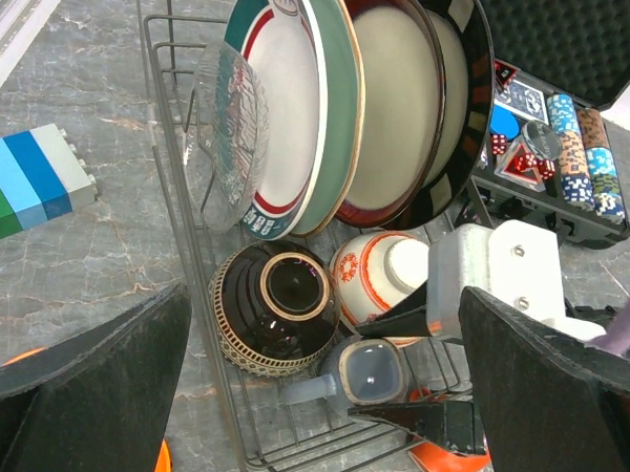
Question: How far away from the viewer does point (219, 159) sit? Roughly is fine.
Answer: Point (219, 159) is at a depth of 35 cm.

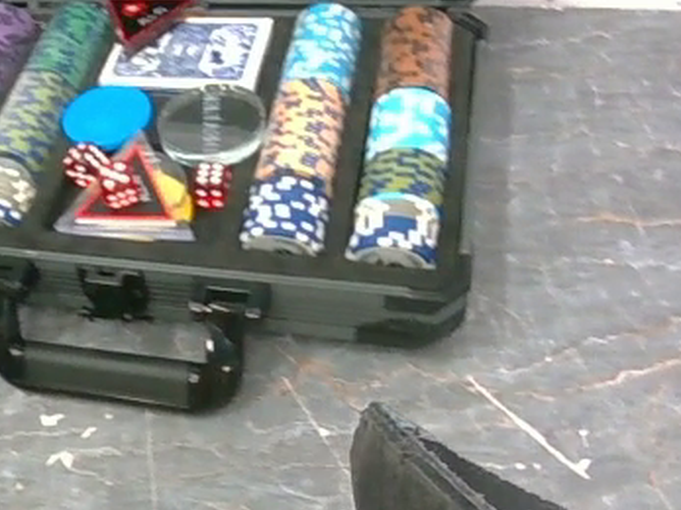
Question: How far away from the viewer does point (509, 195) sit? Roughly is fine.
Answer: Point (509, 195) is at a depth of 50 cm.

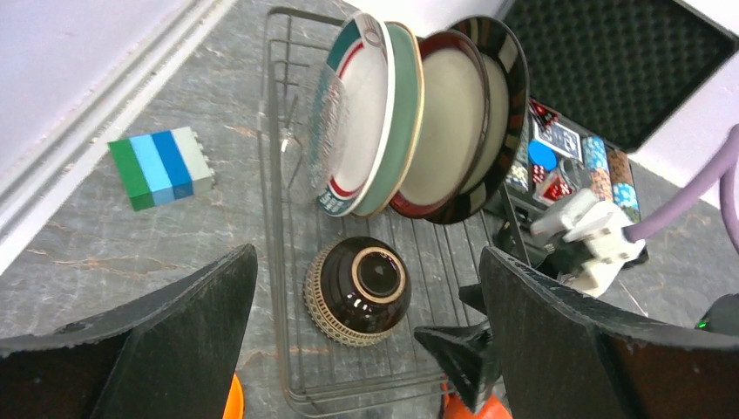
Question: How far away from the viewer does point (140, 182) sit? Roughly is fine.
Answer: Point (140, 182) is at a depth of 36 cm.

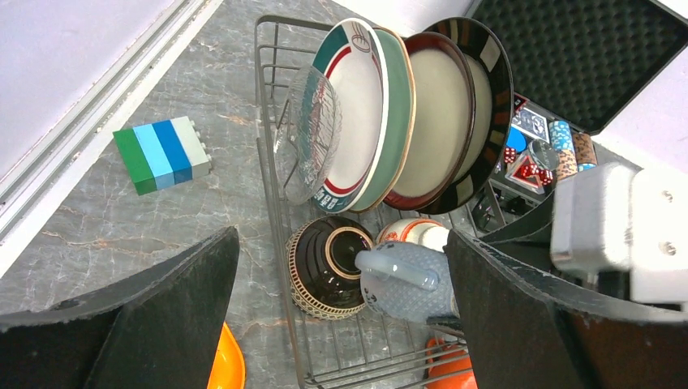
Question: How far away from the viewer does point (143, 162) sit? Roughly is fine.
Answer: Point (143, 162) is at a depth of 36 cm.

